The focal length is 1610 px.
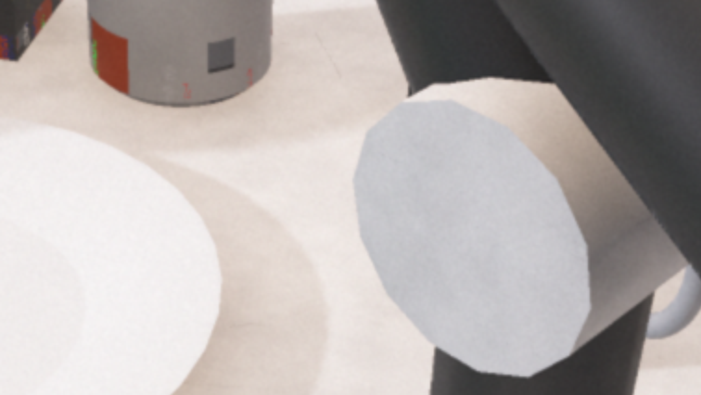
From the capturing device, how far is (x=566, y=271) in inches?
13.85

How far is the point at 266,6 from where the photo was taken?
29.31 inches

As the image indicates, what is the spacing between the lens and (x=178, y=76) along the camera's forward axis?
73.3 cm

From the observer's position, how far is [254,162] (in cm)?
71.5

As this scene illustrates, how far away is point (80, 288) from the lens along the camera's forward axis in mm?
627

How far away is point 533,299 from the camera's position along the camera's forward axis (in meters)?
0.363
